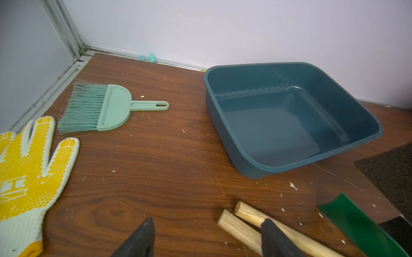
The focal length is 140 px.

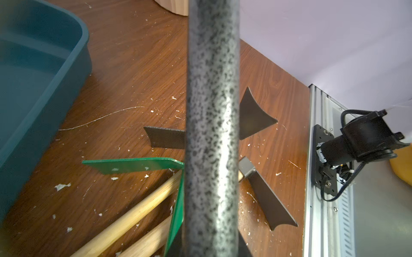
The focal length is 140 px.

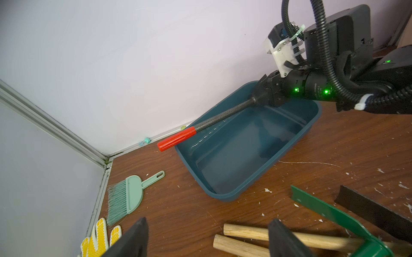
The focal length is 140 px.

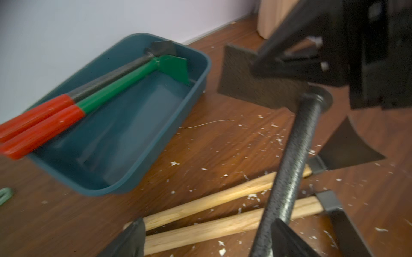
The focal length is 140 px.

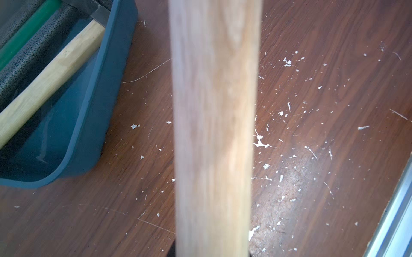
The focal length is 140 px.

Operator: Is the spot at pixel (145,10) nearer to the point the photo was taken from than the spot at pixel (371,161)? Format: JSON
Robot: {"result": false}
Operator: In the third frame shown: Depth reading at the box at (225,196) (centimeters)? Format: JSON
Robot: {"result_cm": 28.2}
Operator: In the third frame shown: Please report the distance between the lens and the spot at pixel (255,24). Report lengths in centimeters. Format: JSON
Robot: {"result_cm": 40.2}
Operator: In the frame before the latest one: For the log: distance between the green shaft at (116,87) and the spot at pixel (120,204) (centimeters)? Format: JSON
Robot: {"result_cm": 22.4}
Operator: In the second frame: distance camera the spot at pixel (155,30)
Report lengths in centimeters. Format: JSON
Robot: {"result_cm": 37.9}
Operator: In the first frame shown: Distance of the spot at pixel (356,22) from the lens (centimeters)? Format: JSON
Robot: {"result_cm": 35.2}
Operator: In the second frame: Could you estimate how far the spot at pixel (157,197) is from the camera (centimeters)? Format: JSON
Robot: {"result_cm": 20.3}
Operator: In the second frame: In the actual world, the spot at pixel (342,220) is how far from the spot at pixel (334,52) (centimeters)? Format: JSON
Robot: {"result_cm": 45.5}
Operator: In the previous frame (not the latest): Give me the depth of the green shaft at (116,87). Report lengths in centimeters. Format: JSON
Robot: {"result_cm": 31.3}
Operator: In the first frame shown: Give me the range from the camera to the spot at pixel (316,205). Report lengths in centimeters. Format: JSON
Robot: {"result_cm": 26.3}
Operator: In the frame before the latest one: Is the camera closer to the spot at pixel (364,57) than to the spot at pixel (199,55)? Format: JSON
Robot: {"result": true}
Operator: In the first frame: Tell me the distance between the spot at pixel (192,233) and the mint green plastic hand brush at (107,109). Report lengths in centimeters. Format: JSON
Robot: {"result_cm": 27.3}
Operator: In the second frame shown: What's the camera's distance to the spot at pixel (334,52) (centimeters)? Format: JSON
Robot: {"result_cm": 45.3}
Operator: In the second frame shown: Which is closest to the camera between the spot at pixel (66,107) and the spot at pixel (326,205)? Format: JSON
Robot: {"result": "spot at pixel (66,107)"}
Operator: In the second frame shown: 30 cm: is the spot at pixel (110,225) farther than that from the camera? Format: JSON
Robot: {"result": false}
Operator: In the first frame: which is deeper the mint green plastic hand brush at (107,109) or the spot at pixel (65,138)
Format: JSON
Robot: {"result": "mint green plastic hand brush at (107,109)"}
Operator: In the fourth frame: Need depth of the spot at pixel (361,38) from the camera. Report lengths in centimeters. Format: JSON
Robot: {"result_cm": 8.6}
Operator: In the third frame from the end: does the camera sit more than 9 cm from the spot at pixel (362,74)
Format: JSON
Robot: {"result": true}
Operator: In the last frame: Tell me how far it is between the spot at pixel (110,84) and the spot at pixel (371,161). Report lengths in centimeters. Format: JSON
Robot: {"result_cm": 41.7}
